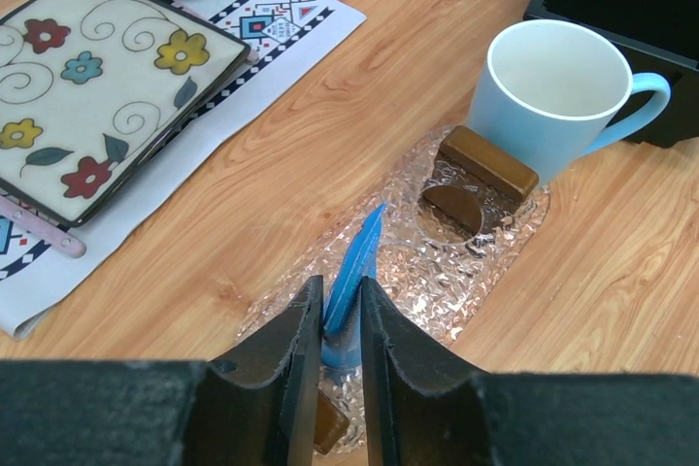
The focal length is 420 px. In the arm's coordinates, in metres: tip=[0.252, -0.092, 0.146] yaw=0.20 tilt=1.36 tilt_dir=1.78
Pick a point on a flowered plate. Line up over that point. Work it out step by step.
Flowered plate: pixel (61, 97)
Where the gripper would land: (341, 286)
Gap right in the picture ≈ -0.242 m
Gap up in the picture ≈ 0.209 m
Picture right, in the arm's axes = (cos(yaw), sin(yaw)) = (cos(0.20), sin(0.20)) = (0.980, 0.199)
Picture up, in the arm's axes = (-sin(yaw), cos(yaw)) = (-0.199, 0.980)
Move = gap right · picture right + gap up · picture up = -0.242 · (0.980, 0.199) + 0.209 · (-0.199, 0.980) = (-0.279, 0.157) m
Goal = tip + move = (0.252, -0.092) + (-0.279, 0.157) = (-0.027, 0.065) m
Length of the move = √((-0.279)² + 0.157²) = 0.320 m
Lined up to begin with (within 0.02 m)? 0.320 ≥ 0.02, so no
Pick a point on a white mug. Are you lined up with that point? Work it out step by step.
White mug: pixel (559, 83)
Where the gripper would land: (341, 286)
Gap right in the picture ≈ 0.142 m
Gap up in the picture ≈ 0.168 m
Picture right, in the arm's axes = (cos(yaw), sin(yaw)) = (cos(0.20), sin(0.20)) = (0.980, 0.199)
Picture up, in the arm's axes = (-sin(yaw), cos(yaw)) = (-0.199, 0.980)
Move = gap right · picture right + gap up · picture up = 0.142 · (0.980, 0.199) + 0.168 · (-0.199, 0.980) = (0.106, 0.193) m
Goal = tip + move = (0.252, -0.092) + (0.106, 0.193) = (0.358, 0.101) m
Length of the move = √(0.106² + 0.193²) = 0.220 m
Lined up (within 0.02 m)? 0.220 ≥ 0.02, so no
